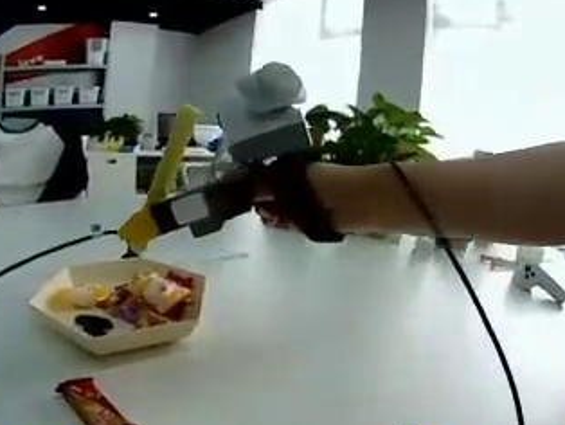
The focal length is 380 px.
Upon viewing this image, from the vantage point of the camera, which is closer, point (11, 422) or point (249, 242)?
point (11, 422)

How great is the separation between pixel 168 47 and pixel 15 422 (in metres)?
5.43

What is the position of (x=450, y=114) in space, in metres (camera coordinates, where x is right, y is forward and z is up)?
(1.163, 2.386, 0.709)

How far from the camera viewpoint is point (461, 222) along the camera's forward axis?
0.854 feet

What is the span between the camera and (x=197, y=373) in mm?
317

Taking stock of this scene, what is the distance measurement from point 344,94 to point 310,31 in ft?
2.78

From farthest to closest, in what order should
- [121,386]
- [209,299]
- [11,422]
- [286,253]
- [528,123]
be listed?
[528,123]
[286,253]
[209,299]
[121,386]
[11,422]

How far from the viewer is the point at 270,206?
31.5 cm

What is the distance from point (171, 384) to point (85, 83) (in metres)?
4.90

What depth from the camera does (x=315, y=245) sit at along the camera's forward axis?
30.78 inches

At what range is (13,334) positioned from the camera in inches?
12.54

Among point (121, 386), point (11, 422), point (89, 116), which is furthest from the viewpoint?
point (89, 116)

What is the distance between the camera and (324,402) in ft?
0.98

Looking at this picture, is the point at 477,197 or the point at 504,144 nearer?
the point at 477,197

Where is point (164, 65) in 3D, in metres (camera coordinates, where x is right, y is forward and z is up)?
(-1.566, 4.821, 2.091)

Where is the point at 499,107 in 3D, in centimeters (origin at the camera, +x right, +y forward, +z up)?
(140.3, 210.3, 72.8)

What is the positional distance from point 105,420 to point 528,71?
262.8 cm

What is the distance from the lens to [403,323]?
1.546 feet

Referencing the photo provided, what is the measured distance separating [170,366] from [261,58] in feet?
13.65

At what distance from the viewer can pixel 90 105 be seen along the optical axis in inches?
164.09

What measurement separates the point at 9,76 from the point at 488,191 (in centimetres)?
512.7

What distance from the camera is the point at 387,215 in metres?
0.28

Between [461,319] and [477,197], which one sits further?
[461,319]
